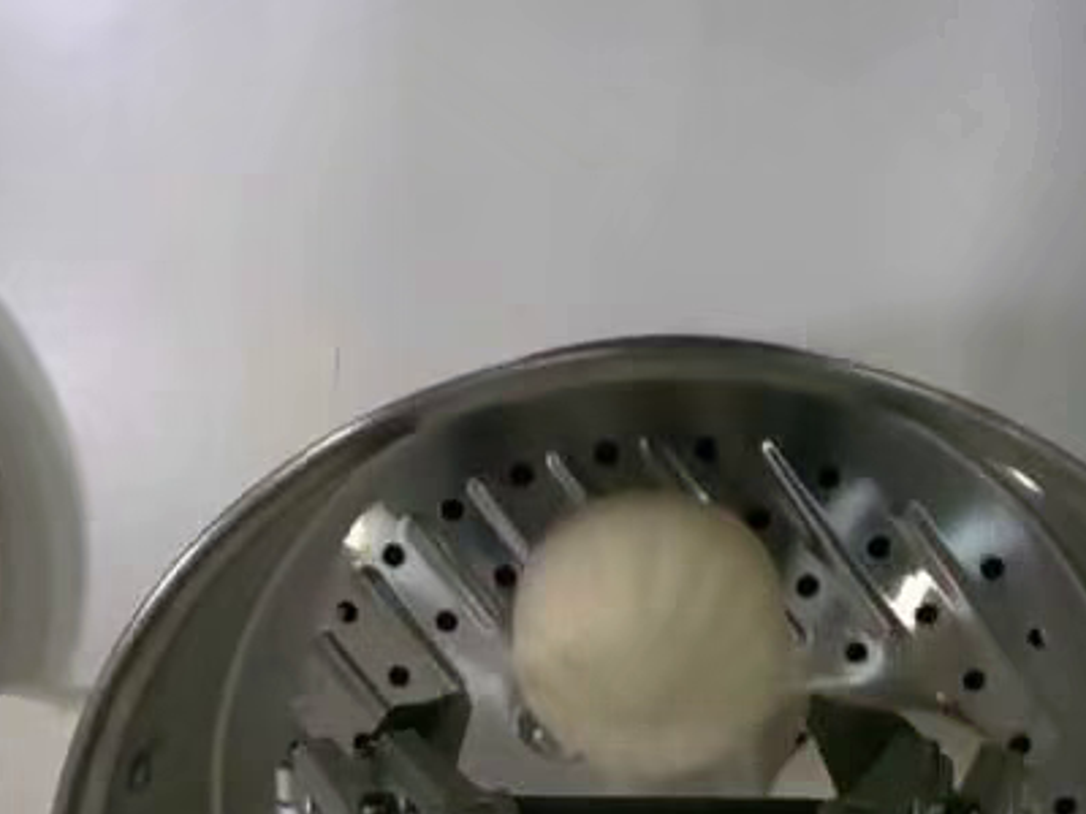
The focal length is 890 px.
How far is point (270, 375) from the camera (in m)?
0.40
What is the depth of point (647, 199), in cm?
37.9
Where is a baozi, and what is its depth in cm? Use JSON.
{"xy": [652, 638], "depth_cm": 21.8}
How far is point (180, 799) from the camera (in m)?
0.26
